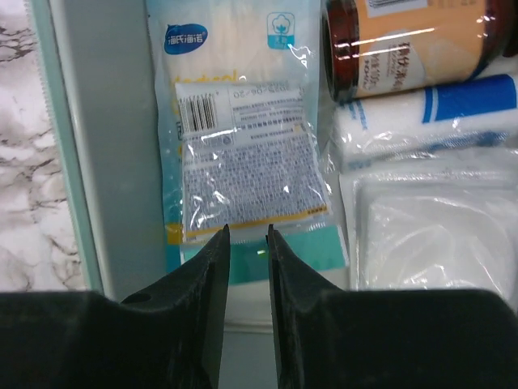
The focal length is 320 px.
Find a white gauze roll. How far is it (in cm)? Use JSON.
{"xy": [475, 113], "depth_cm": 14.1}
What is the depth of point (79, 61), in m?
0.12
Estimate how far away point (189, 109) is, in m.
0.15
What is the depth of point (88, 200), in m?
0.13
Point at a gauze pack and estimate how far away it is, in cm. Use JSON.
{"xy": [205, 40], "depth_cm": 16.2}
